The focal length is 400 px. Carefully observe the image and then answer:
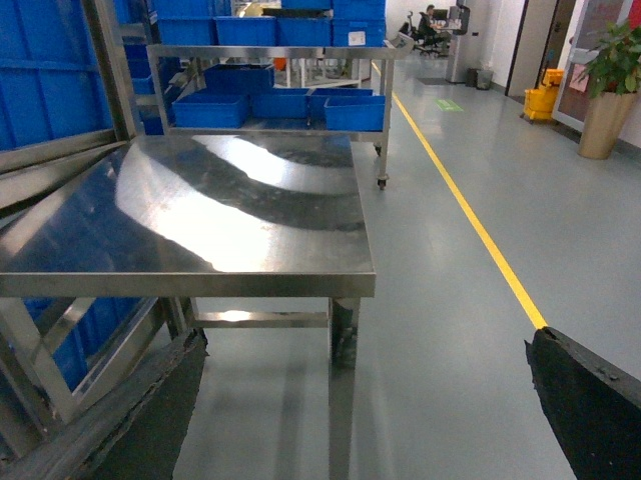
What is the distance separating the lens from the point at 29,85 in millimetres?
764

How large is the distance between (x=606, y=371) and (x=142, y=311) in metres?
1.304

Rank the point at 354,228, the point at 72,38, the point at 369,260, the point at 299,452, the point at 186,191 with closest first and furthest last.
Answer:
the point at 369,260
the point at 354,228
the point at 186,191
the point at 72,38
the point at 299,452

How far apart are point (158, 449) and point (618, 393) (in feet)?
0.290

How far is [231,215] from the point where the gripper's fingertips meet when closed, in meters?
0.562

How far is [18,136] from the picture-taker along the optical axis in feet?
2.445

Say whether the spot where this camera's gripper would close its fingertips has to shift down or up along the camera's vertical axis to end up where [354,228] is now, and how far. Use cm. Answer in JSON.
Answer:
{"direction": "up", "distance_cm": 5.2}

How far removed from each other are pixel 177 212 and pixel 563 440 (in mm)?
634

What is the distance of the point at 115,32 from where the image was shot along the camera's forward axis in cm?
89.8

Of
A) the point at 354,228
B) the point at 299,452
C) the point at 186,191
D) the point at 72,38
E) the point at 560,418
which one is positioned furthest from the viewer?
the point at 299,452

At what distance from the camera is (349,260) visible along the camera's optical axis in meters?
0.516

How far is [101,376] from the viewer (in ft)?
3.127

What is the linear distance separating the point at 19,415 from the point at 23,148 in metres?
0.459

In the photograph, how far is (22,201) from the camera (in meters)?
0.667

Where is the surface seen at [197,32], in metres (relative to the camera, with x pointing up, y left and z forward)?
(1.286, 0.771, 2.376)

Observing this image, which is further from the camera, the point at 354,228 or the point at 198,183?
the point at 198,183

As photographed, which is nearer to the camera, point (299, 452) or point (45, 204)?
point (45, 204)

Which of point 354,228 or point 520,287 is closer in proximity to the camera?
point 354,228

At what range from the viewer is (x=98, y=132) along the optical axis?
93.8 cm

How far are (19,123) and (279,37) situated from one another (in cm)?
202.6

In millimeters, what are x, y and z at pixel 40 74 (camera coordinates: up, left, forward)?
(343, 564, 788)

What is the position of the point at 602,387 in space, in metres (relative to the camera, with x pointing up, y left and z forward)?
(-0.027, -0.053, 0.078)

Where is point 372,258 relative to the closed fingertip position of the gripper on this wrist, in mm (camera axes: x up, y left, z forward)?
(10, -48, 418)

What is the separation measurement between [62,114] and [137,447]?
100.7cm

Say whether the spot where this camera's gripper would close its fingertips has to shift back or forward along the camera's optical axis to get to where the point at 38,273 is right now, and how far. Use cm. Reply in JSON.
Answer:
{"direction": "forward", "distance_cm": 39.5}

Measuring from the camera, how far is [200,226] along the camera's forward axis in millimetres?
600

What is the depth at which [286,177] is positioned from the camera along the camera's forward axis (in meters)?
0.779
